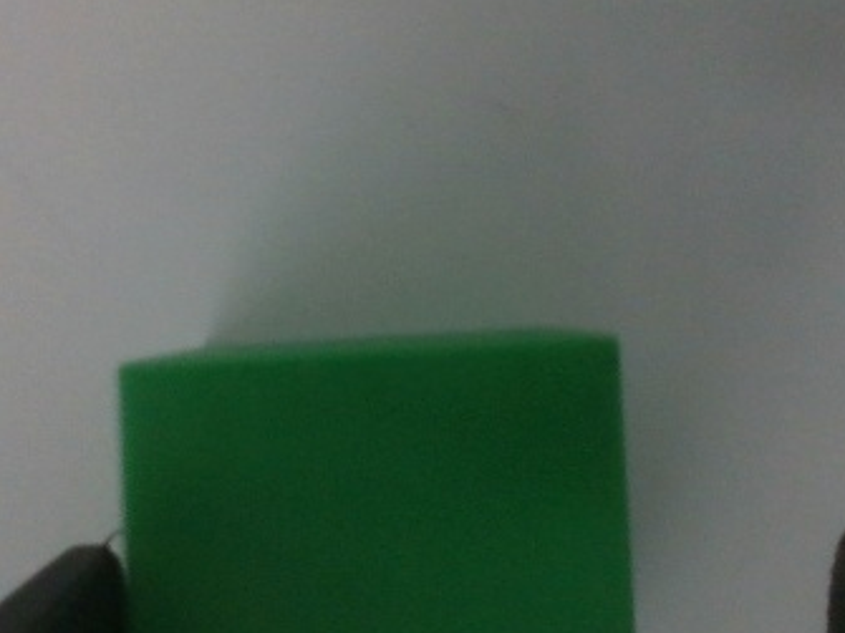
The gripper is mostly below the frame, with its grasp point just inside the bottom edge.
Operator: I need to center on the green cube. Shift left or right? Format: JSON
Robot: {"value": "left"}
